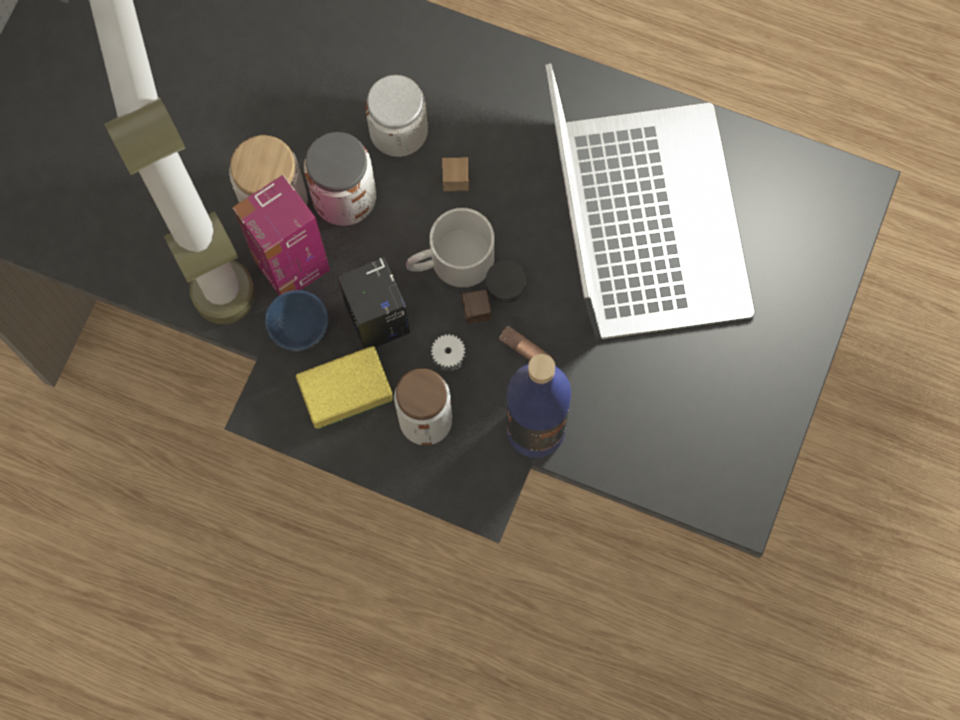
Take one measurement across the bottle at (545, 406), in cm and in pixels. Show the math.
Actual size: about 7.3 cm
Opposite edges: (507, 406), (568, 406)
Size in pixels = 568 - 507 = 61 px
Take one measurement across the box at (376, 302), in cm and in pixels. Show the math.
Actual size: about 6.9 cm
Opposite edges: (349, 314), (399, 293)
Size in pixels = sqrt((399 - 349)^2 + (314 - 293)^2) = 54 px
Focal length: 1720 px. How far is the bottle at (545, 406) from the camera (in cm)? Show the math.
Depth = focal length * actual size / size in pixels = 1720 * 7.3 / 61 = 205.8 cm
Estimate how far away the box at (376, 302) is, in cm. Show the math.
Depth = focal length * actual size / size in pixels = 1720 * 6.9 / 54 = 219.8 cm
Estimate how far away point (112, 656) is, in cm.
301.1
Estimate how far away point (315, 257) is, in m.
2.229
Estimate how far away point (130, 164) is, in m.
1.924
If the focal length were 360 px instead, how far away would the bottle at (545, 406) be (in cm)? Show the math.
Depth = focal length * actual size / size in pixels = 360 * 7.3 / 61 = 43.1 cm
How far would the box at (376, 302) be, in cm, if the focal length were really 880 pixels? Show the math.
Depth = focal length * actual size / size in pixels = 880 * 6.9 / 54 = 112.4 cm
